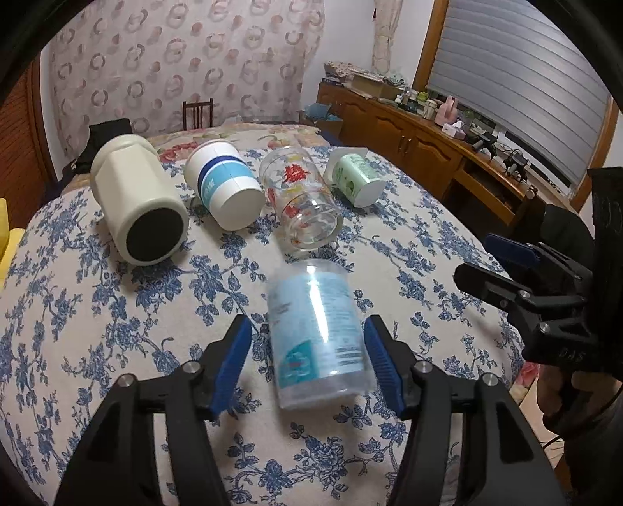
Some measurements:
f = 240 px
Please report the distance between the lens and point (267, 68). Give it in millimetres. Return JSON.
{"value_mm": 1476}
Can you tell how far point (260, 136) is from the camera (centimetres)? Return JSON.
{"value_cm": 109.4}
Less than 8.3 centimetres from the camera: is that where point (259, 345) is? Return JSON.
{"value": false}
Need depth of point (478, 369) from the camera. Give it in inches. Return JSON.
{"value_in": 6.5}
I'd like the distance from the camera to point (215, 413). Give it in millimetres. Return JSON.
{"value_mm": 61}
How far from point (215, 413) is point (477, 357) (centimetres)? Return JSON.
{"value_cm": 22.4}
